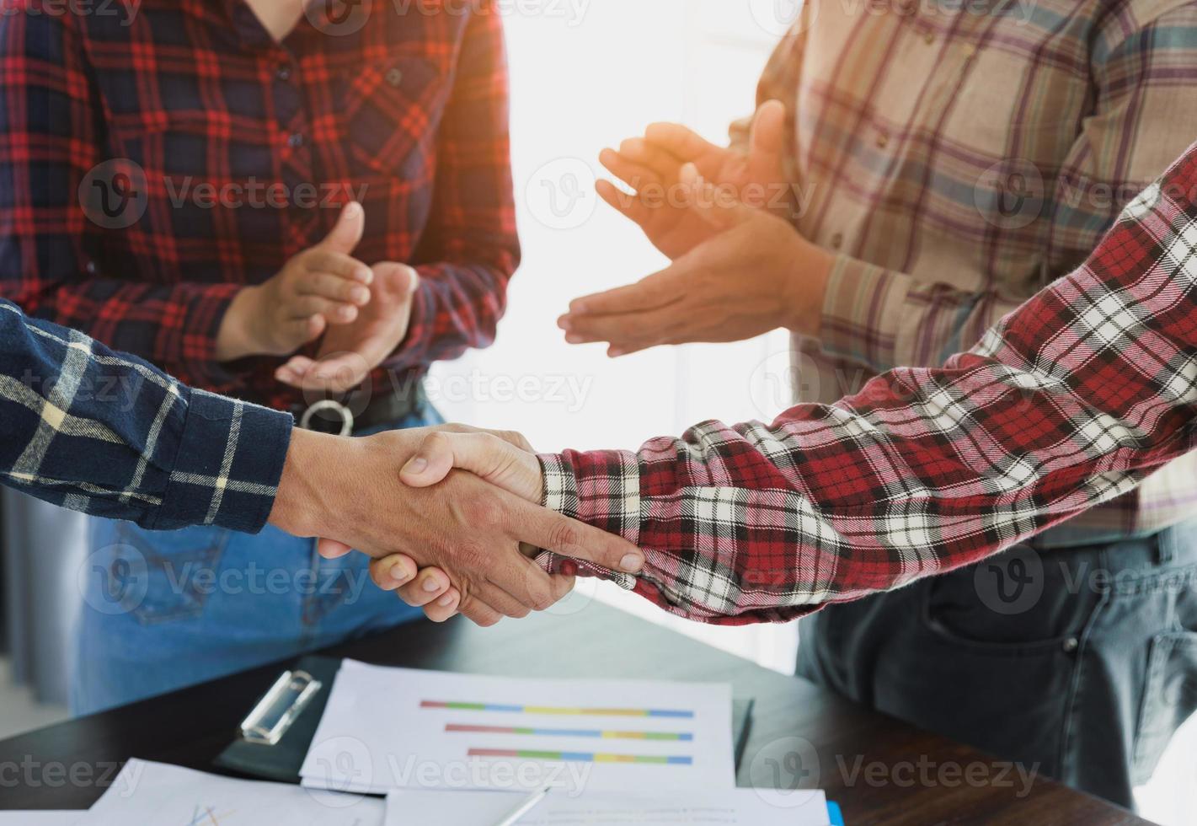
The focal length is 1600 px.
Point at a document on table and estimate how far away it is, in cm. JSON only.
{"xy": [519, 732], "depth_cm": 109.6}
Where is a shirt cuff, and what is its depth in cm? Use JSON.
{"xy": [225, 464], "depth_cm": 104.5}
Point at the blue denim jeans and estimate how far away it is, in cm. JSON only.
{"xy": [211, 603], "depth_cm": 129.4}
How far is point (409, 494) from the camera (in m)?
1.10
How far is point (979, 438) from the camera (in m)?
1.10
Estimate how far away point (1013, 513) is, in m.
1.09
